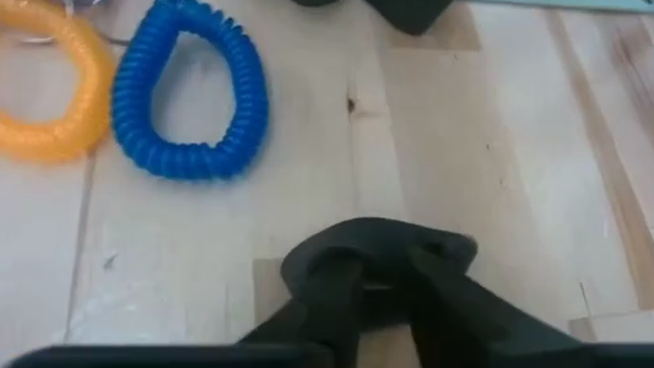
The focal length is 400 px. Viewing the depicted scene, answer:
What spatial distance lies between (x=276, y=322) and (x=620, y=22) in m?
0.17

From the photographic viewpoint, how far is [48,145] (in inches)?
3.96

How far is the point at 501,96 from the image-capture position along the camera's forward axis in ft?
0.42

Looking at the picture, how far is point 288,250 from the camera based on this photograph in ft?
0.31

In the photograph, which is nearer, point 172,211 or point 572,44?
point 172,211

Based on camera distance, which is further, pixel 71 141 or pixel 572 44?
pixel 572 44

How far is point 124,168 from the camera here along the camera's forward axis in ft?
0.34

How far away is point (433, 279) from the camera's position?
81mm

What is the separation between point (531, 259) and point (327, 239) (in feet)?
0.20

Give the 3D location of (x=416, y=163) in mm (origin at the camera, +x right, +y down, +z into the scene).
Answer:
(26, -6, 114)

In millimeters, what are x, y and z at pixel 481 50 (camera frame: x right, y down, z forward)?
(53, -45, 133)

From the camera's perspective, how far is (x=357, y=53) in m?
0.13

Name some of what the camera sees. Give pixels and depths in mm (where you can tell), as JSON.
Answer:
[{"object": "orange ring", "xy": [22, 97]}, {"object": "blue ring", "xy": [189, 88]}, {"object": "black clip", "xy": [377, 248], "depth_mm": 94}]

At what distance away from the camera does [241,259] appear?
94 millimetres

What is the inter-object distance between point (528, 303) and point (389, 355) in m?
0.04

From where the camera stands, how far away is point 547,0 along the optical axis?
148mm

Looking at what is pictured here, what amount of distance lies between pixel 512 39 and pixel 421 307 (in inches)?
4.08
